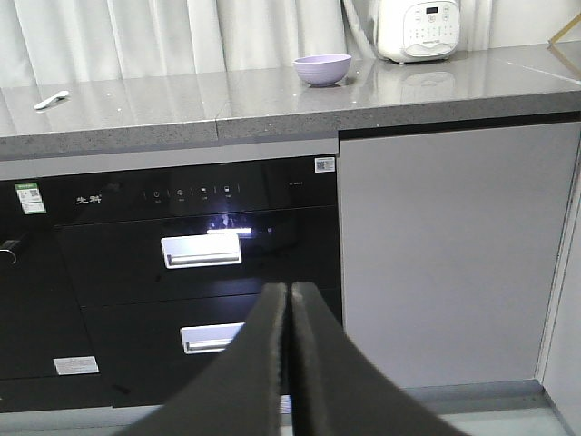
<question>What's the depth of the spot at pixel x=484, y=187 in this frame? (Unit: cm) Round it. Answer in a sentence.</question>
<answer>I'd say 92 centimeters.</answer>
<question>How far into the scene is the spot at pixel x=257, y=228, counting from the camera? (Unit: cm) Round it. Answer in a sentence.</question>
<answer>It's roughly 96 centimeters from the lens.</answer>
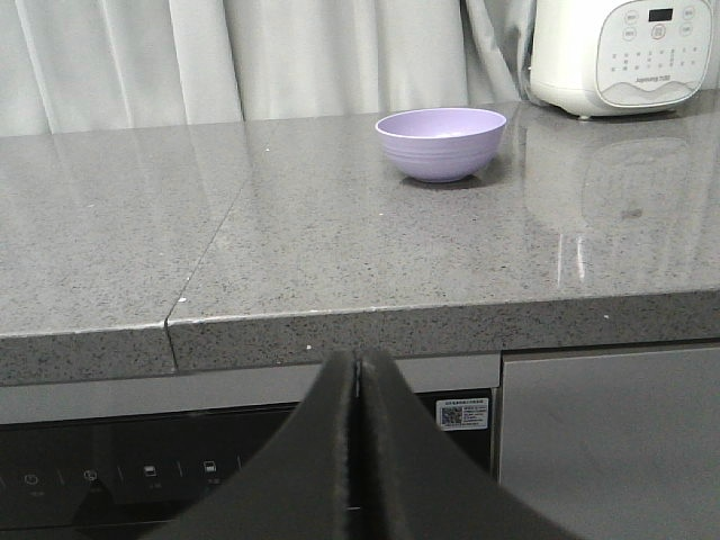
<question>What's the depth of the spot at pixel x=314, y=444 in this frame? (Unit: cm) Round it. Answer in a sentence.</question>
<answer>I'd say 8 centimeters.</answer>
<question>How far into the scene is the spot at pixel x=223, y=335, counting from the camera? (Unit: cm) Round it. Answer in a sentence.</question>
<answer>It's roughly 38 centimeters from the lens.</answer>
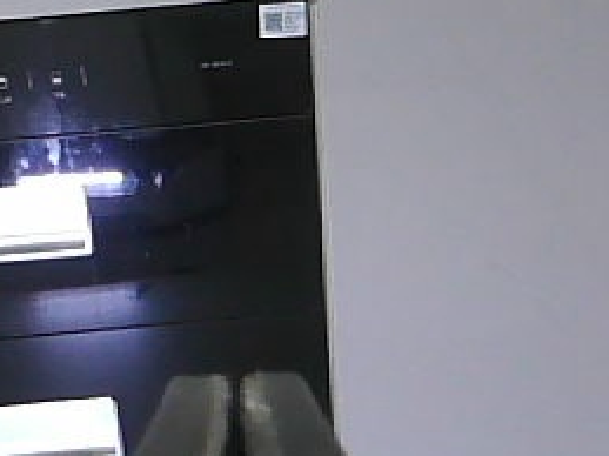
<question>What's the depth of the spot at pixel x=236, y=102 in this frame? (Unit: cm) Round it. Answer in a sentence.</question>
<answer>I'd say 103 centimeters.</answer>
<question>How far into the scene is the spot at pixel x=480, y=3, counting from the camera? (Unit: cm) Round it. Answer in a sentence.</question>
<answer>It's roughly 100 centimeters from the lens.</answer>
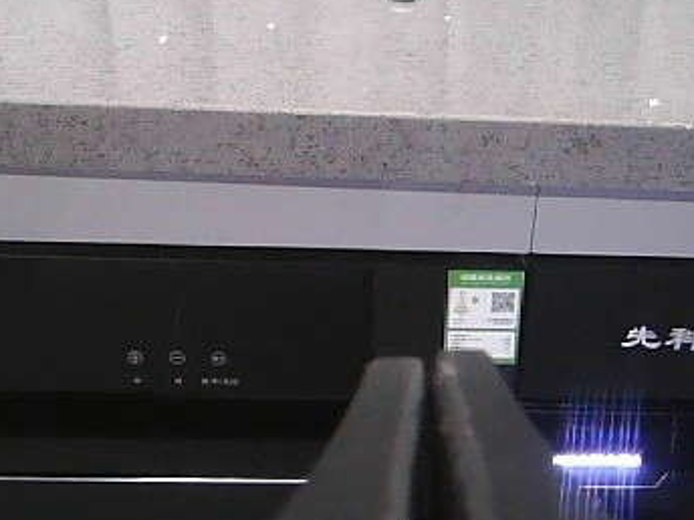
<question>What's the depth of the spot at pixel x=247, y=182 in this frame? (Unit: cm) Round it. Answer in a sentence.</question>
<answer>I'd say 56 centimeters.</answer>
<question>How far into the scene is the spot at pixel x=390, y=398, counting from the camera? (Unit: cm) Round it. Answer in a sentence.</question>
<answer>It's roughly 11 centimeters from the lens.</answer>
